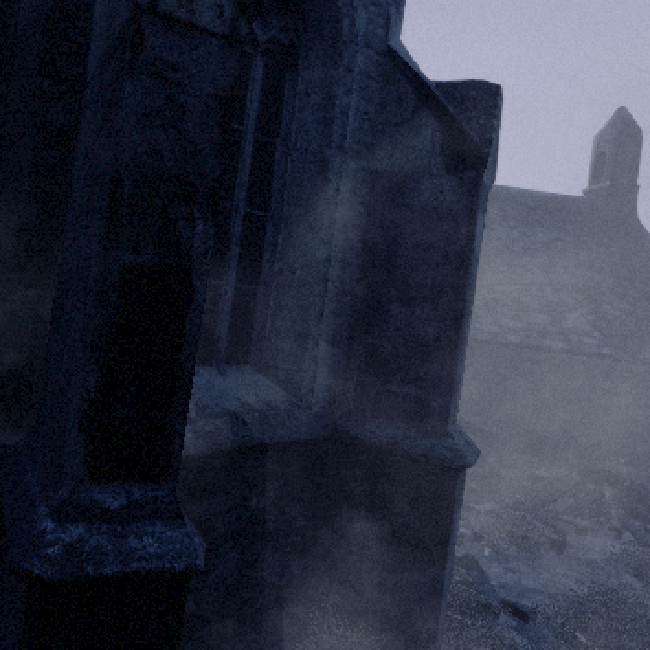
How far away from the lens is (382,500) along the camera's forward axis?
17.0ft

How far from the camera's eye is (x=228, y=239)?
4.83m

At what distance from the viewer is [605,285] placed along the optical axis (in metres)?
21.7

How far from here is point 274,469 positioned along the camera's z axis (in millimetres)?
4721

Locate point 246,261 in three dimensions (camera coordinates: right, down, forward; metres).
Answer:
(-0.69, -0.56, 5.05)

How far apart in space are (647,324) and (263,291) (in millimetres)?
19200

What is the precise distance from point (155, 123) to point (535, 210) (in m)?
24.2

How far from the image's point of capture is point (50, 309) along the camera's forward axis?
11.3 ft

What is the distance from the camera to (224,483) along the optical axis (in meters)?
4.31

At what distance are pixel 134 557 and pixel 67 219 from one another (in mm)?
1960

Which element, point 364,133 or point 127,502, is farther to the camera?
point 364,133

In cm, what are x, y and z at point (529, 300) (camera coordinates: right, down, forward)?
(680, -92, 2040)

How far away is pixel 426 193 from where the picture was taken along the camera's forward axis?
517 cm

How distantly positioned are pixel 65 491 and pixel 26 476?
565mm

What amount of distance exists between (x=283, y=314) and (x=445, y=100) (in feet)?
8.00

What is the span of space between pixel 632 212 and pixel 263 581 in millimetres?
25112

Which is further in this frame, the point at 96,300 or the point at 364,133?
the point at 364,133

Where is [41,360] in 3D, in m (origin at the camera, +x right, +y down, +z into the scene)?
(-1.75, 0.21, 3.52)

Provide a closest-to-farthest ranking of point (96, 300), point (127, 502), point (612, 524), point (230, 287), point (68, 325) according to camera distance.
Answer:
point (96, 300)
point (127, 502)
point (68, 325)
point (230, 287)
point (612, 524)

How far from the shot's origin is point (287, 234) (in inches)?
201

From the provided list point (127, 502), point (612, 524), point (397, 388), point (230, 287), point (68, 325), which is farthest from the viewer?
point (612, 524)

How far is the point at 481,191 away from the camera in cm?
515

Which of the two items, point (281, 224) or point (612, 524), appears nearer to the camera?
point (281, 224)
